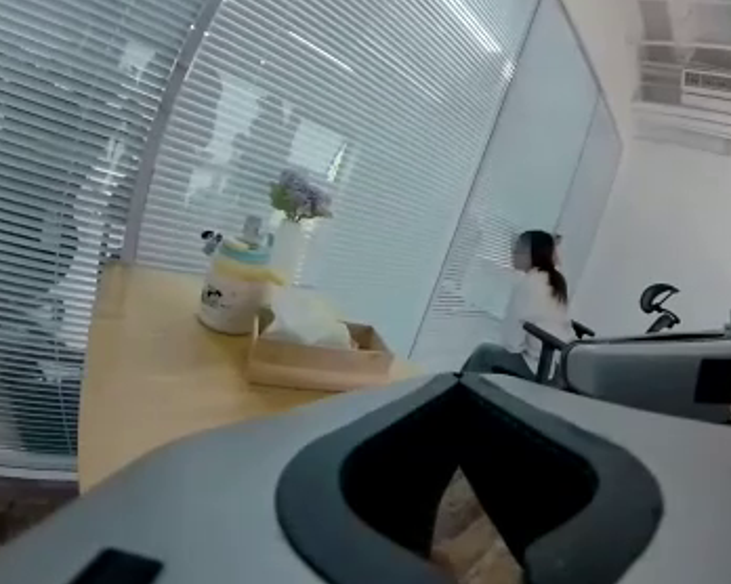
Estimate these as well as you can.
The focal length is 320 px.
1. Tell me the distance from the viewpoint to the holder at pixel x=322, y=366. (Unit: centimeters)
Around 51.6 cm.
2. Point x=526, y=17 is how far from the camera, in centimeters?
Around 88.2 cm.
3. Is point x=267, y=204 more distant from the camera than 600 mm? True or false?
True.
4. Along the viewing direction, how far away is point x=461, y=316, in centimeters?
Around 148.1 cm.
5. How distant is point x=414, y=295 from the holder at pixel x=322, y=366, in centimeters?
Around 78.0 cm.
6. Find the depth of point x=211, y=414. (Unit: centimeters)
Around 40.8 cm.
